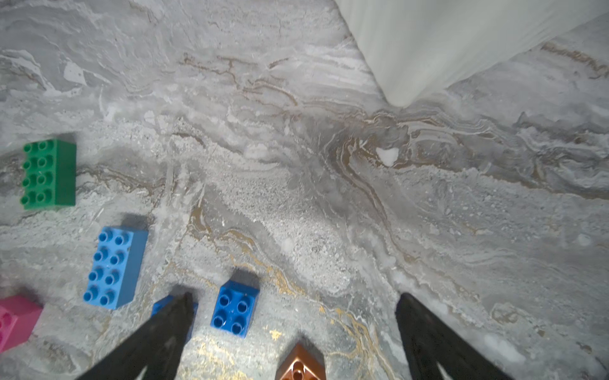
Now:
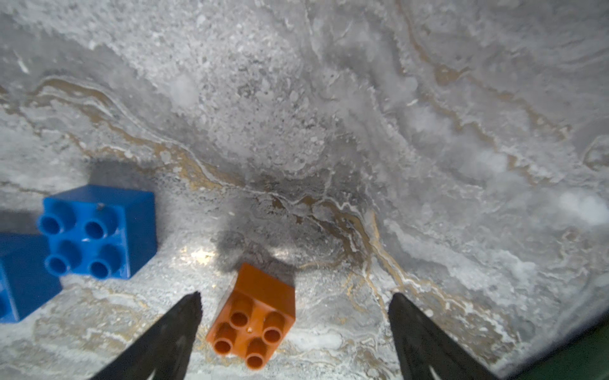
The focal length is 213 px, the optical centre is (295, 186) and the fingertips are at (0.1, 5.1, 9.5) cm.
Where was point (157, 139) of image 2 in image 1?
[269, 263]
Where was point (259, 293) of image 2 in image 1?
[307, 364]
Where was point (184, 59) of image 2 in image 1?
[290, 231]
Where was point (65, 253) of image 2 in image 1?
[222, 316]
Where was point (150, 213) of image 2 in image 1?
[256, 302]
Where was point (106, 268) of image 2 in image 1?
[240, 329]
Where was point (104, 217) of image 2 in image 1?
[246, 301]
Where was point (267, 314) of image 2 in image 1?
[311, 378]
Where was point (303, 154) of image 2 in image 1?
[338, 284]
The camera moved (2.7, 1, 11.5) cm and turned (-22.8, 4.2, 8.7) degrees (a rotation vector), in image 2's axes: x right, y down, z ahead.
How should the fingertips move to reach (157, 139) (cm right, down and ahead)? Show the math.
In image 1: (269, 263)
Lens distortion: small
Corrected for the turn = (269, 263) rotated by (22.8, -4.2, -8.7) degrees = (260, 180)
Disparity in x = 260 − 157 = 103 px
Pixels from centre = 260 − 295 = -35 px
Depth = (focal length × move right − pixels from centre × move ahead) / disparity = (213 × 2.7 − (-35) × 11.5) / 103 = (575.1 − (-402.5)) / 103 = 977.6 / 103 = 9.5 cm
Right of the camera = (x − centre x) × depth / focal length = (157 − 295) × 9.5 / 213 = -6.2 cm
Down from the camera = (y − centre y) × depth / focal length = (139 − 186) × 9.5 / 213 = -2.1 cm
Offset = (right, down, depth) − fingertips = (-6.2, -2.1, 9.5) − (0.1, 5.1, 9.5) = (-6.3, -7.2, 0.0) cm
Between the fingers? no
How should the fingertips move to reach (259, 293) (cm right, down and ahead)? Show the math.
In image 1: (307, 364)
Lens distortion: small
Corrected for the turn = (307, 364) rotated by (22.8, -4.2, -8.7) degrees = (306, 249)
Disparity in x = 306 − 259 = 47 px
Pixels from centre = 306 − 295 = 11 px
Depth = (focal length × move right − pixels from centre × move ahead) / disparity = (213 × 2.7 − 11 × 11.5) / 47 = (575.1 − 126.5) / 47 = 448.6 / 47 = 9.5 cm
Right of the camera ≈ -1.6 cm
Down from the camera ≈ 4.5 cm
Offset = (right, down, depth) − fingertips = (-1.6, 4.5, 9.5) − (0.1, 5.1, 9.5) = (-1.7, -0.6, 0.0) cm
Between the fingers? yes
